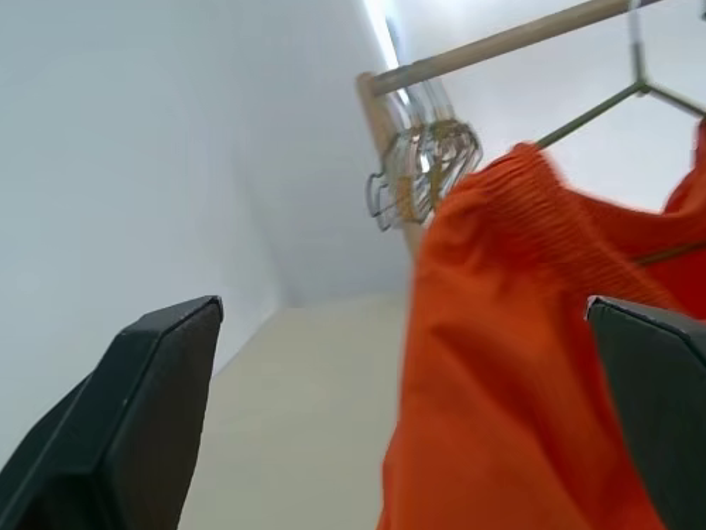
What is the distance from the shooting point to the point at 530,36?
2.477 feet

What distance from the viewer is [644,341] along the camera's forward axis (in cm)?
8.8

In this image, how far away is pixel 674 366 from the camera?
0.260ft

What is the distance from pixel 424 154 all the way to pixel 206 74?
401mm

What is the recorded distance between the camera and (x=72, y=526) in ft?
0.200

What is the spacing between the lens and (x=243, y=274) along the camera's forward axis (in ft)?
2.976

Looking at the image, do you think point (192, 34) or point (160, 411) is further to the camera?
point (192, 34)

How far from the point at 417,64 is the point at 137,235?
44.8cm

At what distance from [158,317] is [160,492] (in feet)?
0.090

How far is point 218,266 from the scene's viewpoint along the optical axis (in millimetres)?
860

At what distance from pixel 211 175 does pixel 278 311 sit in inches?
10.00

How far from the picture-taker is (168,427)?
7.6 centimetres

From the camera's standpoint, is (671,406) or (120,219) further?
(120,219)

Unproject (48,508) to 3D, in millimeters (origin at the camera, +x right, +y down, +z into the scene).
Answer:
(-33, 26, 59)

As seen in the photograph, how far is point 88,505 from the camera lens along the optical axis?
0.061m

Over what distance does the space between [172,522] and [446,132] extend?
82.7cm

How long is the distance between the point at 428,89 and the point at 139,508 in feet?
2.636

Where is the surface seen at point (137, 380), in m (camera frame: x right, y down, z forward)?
(-0.027, 0.015, 0.069)

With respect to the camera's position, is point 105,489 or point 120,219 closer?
point 105,489

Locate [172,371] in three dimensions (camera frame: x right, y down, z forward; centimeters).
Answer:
(-2.5, 1.5, 7.8)

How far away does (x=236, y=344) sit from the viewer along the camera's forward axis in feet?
2.819
